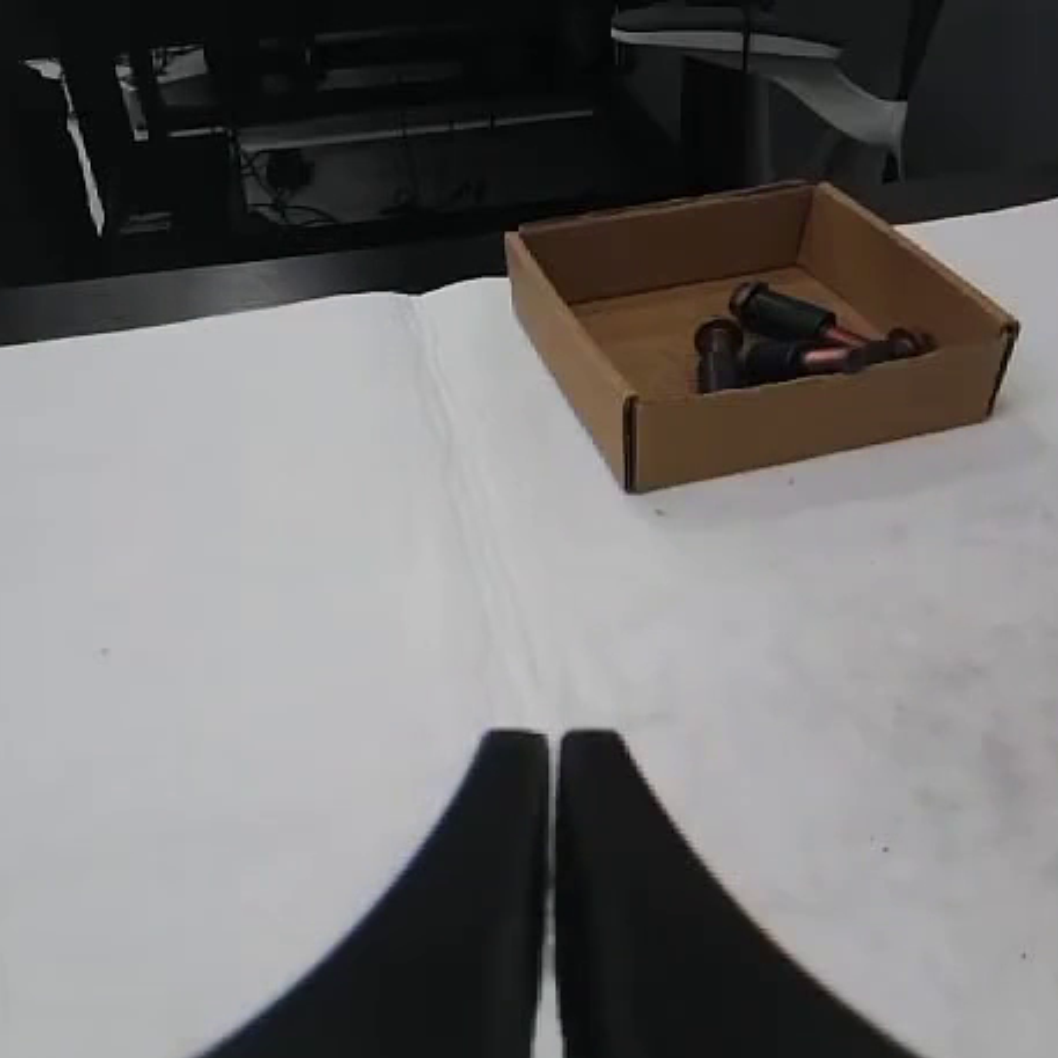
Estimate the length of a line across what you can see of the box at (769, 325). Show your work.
Actual span ≈ 16.7 cm
Opposite edges: (547, 366), (975, 289)
Span in pixels = √((975 - 547)² + (366 - 289)²) = 435 px
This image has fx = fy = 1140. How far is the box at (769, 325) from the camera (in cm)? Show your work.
Distance = focal length · actual span / span in pixels = 1140 · 16.7 / 435 = 43.8 cm
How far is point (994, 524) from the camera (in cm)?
38.7
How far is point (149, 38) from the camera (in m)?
1.182
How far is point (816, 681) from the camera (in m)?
0.330
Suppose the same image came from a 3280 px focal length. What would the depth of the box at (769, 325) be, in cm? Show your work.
Distance = focal length · actual span / span in pixels = 3280 · 16.7 / 435 = 125.9 cm
